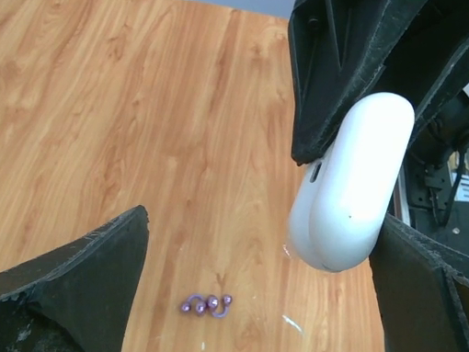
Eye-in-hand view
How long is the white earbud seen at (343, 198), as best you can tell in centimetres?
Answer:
6.3 cm
